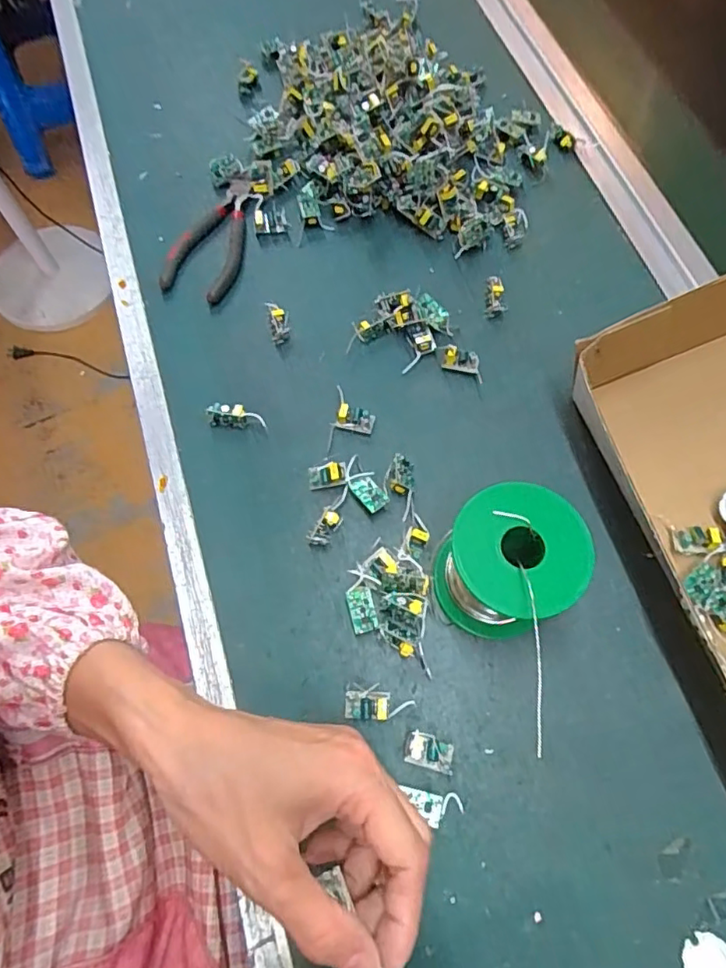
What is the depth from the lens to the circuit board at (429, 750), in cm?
31.0
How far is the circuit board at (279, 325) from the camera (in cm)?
41.3
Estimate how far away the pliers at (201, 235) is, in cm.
43.9
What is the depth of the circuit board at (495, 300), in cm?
42.3
